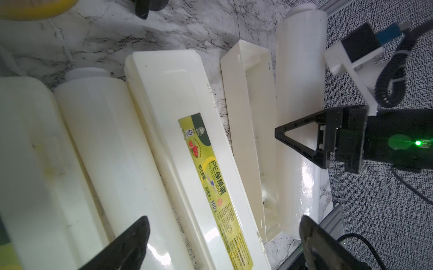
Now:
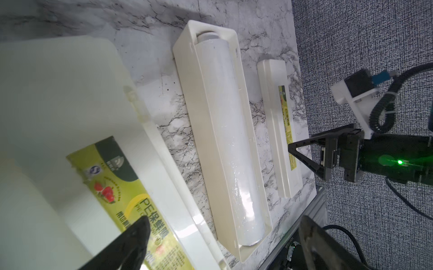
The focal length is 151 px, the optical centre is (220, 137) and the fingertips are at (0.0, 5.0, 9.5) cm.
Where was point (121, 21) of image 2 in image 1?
[190, 43]
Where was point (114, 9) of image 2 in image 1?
[186, 35]
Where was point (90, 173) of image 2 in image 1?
[187, 133]
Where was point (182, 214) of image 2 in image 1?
[235, 181]
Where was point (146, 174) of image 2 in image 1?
[215, 143]
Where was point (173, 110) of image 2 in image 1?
[218, 110]
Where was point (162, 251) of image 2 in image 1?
[221, 204]
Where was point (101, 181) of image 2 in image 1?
[192, 141]
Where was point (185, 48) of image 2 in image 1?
[232, 61]
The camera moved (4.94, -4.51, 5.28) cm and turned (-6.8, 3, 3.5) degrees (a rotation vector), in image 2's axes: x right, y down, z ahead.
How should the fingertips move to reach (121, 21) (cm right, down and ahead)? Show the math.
In image 1: (190, 43)
Lens distortion: small
With the camera's turn undone = (190, 43) rotated by (6.8, -3, -3.5) degrees = (172, 17)
Shift in x = 172 - 121 = 51 px
Pixels from centre = 172 - 220 = -48 px
Depth = (focal length * move right - pixels from centre * move ahead) / shift = (151 * 4.94 - (-48) * 5.28) / 51 = (745.94 - (-253.44)) / 51 = 999.38 / 51 = 19.6 cm
Right of the camera: about -13.0 cm
Down from the camera: about -14.2 cm
Offset = (right, down, depth) - fingertips = (-13.0, -14.2, 19.6) - (0.0, 5.0, 9.5) = (-13.0, -19.2, 10.1) cm
Between the fingers? no
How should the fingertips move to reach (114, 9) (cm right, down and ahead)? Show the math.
In image 1: (186, 35)
Lens distortion: small
With the camera's turn undone = (186, 35) rotated by (6.8, -3, -3.5) degrees = (166, 7)
Shift in x = 166 - 114 = 52 px
Pixels from centre = 166 - 220 = -54 px
Depth = (focal length * move right - pixels from centre * move ahead) / shift = (151 * 4.94 - (-54) * 5.28) / 52 = (745.94 - (-285.12)) / 52 = 1031.06 / 52 = 19.8 cm
Right of the camera: about -14.0 cm
Down from the camera: about -15.8 cm
Offset = (right, down, depth) - fingertips = (-14.0, -15.8, 19.8) - (0.0, 5.0, 9.5) = (-14.0, -20.8, 10.3) cm
Between the fingers? no
